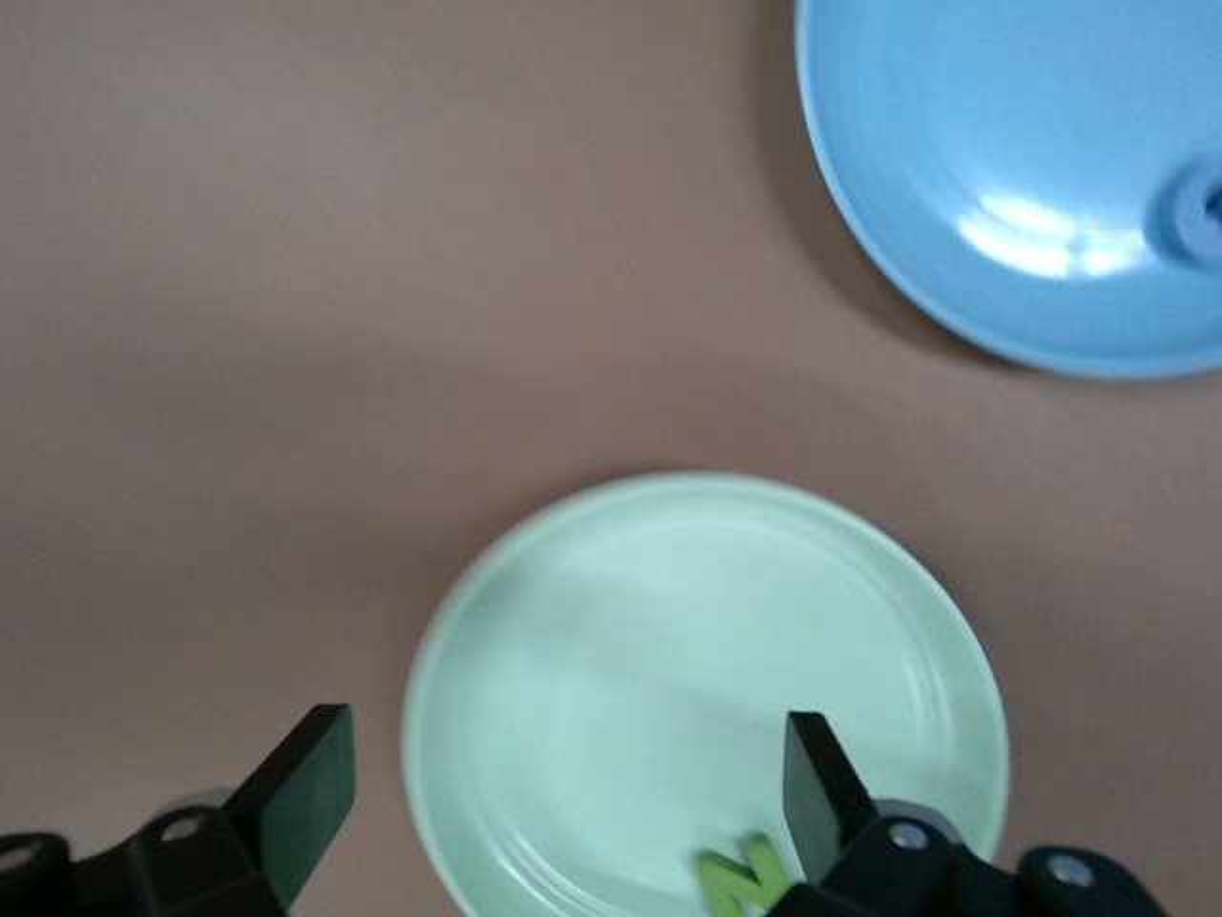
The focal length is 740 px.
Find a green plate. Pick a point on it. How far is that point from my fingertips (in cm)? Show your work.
Where the fingertips would meet: at (570, 746), depth ≈ 16.4 cm
Green plate: at (608, 673), depth ≈ 26.4 cm
Ahead = object depth - fingertip depth = 26.4 - 16.4 = 10.0 cm
Right of the fingertips ≈ 0.7 cm
Down from the fingertips ≈ 1.1 cm
Straight-line distance = √(ahead² + right² + down²) = √(10.0² + 0.7² + 1.1²) = 10.1 cm
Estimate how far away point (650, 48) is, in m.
0.24
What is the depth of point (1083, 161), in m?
0.23
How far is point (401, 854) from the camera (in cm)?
28.5
